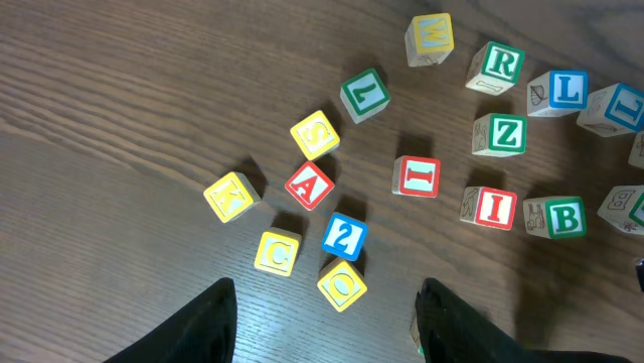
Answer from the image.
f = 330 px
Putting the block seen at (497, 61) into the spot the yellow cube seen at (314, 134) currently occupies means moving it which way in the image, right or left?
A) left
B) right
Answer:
A
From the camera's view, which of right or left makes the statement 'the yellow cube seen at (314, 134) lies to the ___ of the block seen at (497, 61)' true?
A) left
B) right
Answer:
A
